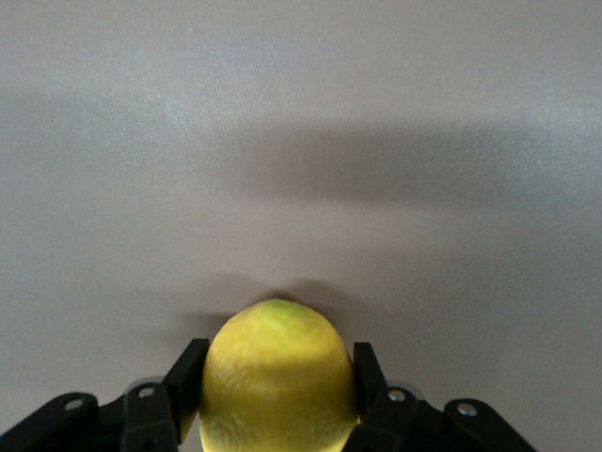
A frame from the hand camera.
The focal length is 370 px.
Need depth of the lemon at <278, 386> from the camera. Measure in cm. 12.1 centimeters
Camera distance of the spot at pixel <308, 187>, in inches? 6.0 inches
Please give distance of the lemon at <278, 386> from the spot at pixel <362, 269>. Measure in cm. 6.3 centimeters
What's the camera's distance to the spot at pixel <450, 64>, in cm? 14.0 centimeters
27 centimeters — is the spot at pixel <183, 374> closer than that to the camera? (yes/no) Yes
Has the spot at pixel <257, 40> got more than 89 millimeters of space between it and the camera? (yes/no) Yes
